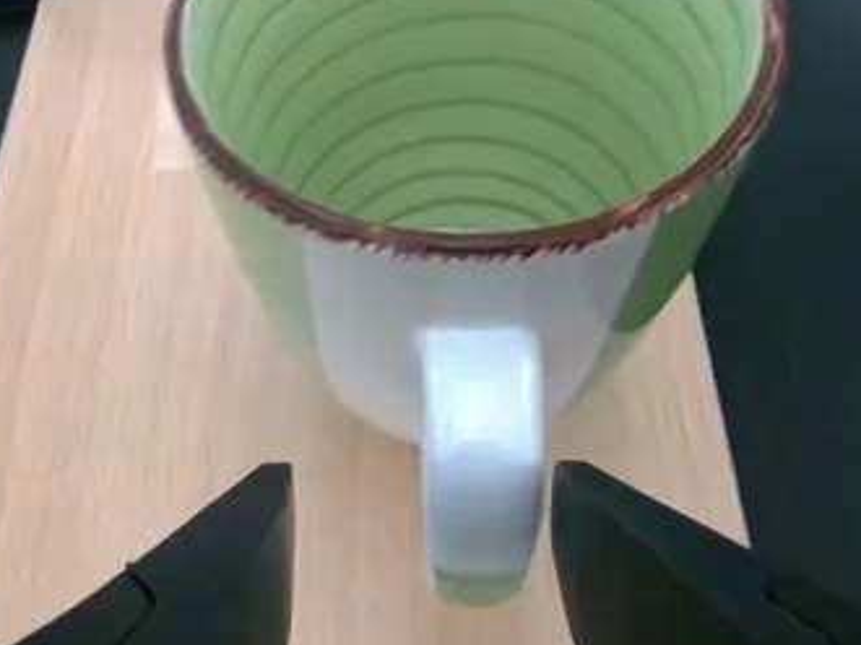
Query: Were the two exactly the same model, which would appear tinier in this gripper's view, the lime-green mug or the handle?
Result: The lime-green mug
Query: If a point cloud filter discards everything nearer than a cutoff distance, which of the lime-green mug or the handle could survive while the other is cut?
Result: The lime-green mug
